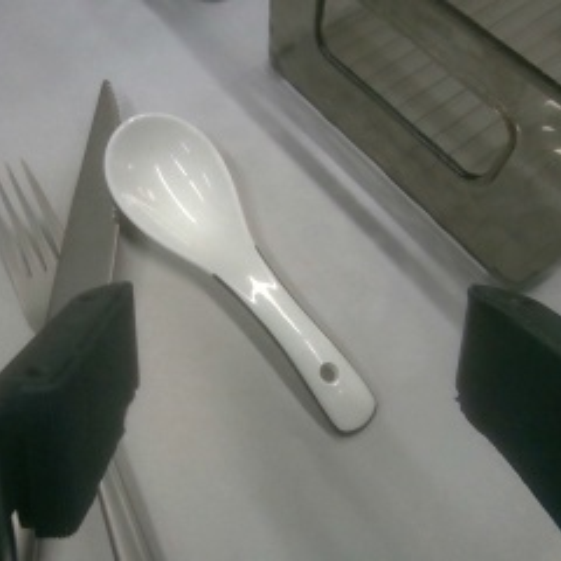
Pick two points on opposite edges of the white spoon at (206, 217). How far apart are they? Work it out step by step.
Real size ≈ 11.9 cm
Edge pixels: (118, 128), (352, 364)
Apparent size = √((352 − 118)² + (364 − 128)²) = 332 px
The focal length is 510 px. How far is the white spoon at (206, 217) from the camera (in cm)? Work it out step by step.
Distance from the camera = focal length × real size / apparent size = 510 × 11.9 / 332 = 18.3 cm
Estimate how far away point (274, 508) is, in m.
0.153
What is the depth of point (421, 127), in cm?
21.2
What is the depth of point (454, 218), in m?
0.183
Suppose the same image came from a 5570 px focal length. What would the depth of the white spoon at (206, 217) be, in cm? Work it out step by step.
Distance from the camera = focal length × real size / apparent size = 5570 × 11.9 / 332 = 199.6 cm
